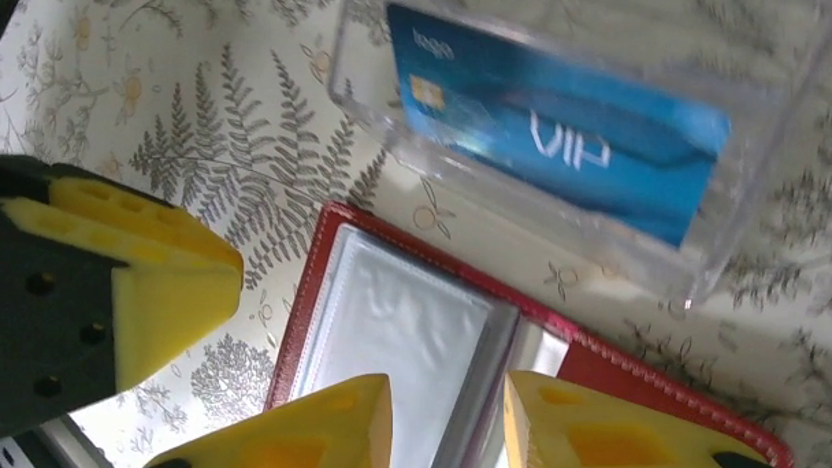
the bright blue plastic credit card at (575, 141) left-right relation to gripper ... Right
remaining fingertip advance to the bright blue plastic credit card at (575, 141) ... 4.9 centimeters
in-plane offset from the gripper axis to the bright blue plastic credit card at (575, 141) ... 3.0 centimeters right, 3.0 centimeters up
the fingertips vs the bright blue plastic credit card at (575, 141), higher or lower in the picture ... Lower
